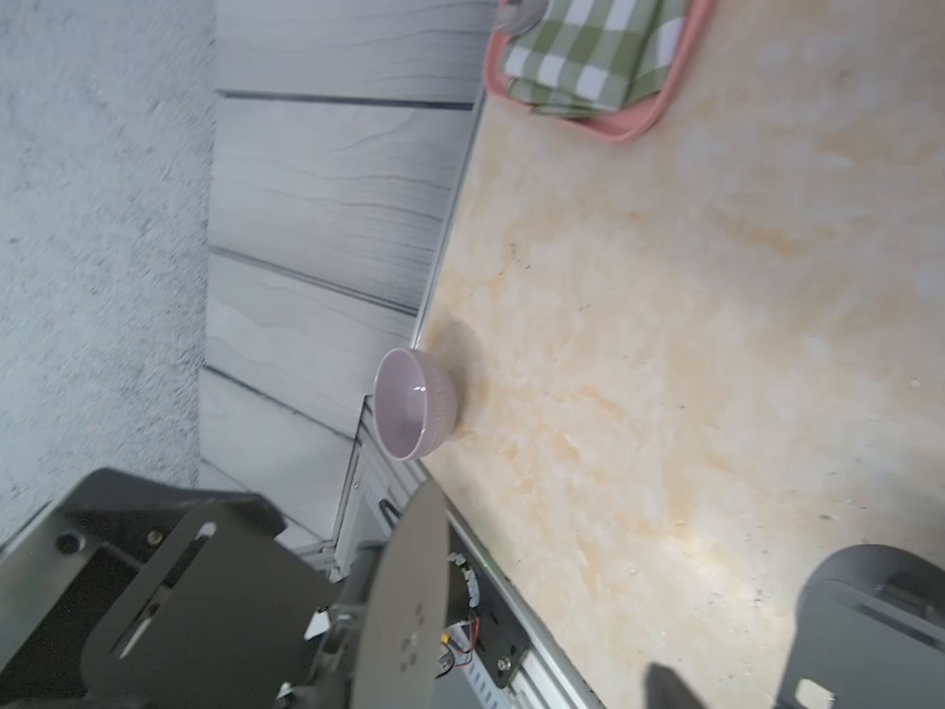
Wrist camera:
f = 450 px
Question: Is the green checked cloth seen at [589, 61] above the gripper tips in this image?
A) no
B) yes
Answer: B

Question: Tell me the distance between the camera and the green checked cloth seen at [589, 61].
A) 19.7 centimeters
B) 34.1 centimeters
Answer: B

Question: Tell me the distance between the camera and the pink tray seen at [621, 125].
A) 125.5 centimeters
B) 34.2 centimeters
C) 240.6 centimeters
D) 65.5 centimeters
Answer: B

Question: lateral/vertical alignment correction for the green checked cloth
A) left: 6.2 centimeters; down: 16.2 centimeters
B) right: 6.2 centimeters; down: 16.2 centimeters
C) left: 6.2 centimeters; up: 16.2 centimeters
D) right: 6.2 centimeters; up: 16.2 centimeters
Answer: D

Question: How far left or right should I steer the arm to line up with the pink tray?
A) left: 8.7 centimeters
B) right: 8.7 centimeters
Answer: B

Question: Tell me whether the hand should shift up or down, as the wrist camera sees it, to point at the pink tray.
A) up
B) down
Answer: A

